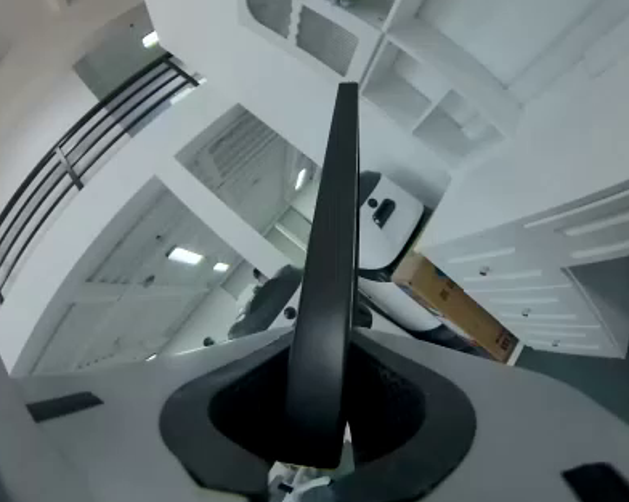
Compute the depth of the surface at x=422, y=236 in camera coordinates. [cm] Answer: Roughly 78.5 centimeters
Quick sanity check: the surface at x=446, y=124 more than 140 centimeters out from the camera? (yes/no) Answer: No
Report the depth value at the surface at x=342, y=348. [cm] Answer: Roughly 8.5 centimeters
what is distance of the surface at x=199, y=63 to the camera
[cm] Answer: Roughly 182.9 centimeters
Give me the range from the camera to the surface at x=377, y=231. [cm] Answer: Roughly 116.3 centimeters
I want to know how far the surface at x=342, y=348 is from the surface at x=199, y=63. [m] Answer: Roughly 2.778 meters
